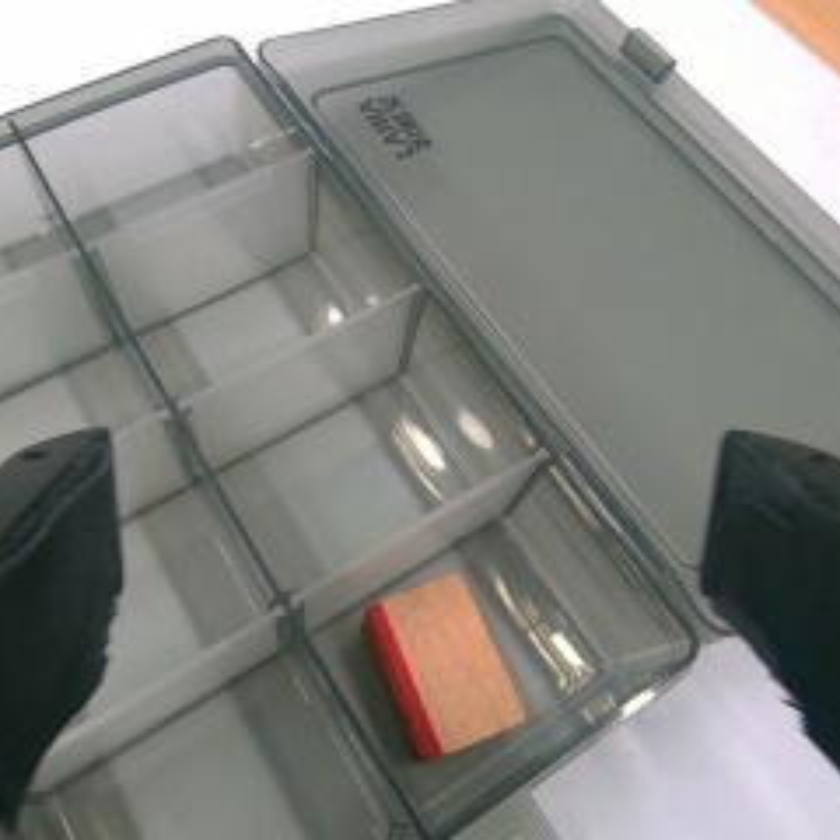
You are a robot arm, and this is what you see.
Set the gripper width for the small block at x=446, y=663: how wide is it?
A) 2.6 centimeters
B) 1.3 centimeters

A) 2.6 centimeters

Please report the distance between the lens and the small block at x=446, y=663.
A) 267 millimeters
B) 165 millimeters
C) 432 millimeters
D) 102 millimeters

B) 165 millimeters

